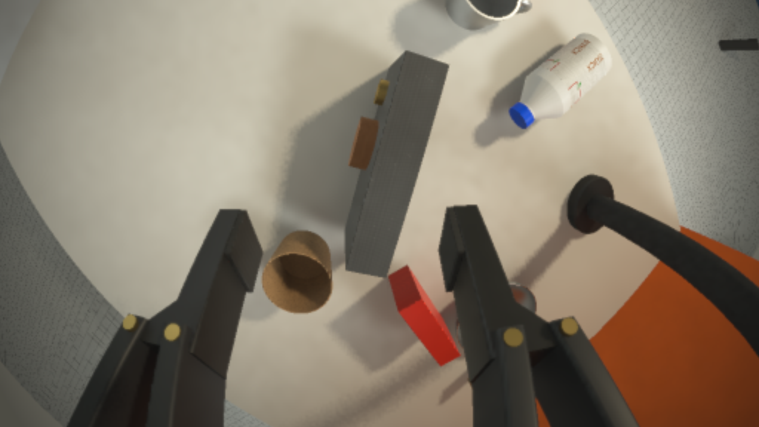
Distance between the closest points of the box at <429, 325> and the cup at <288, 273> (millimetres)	73
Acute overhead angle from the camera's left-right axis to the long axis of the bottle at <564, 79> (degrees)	38
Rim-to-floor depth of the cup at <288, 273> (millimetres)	70
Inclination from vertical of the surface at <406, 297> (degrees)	1
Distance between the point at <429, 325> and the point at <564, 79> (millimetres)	318
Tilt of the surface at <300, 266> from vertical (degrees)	90
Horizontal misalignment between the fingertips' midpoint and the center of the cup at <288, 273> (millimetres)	143
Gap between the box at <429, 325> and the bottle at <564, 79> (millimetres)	219
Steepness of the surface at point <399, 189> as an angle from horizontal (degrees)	0
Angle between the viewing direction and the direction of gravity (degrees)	19
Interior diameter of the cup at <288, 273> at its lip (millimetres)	73
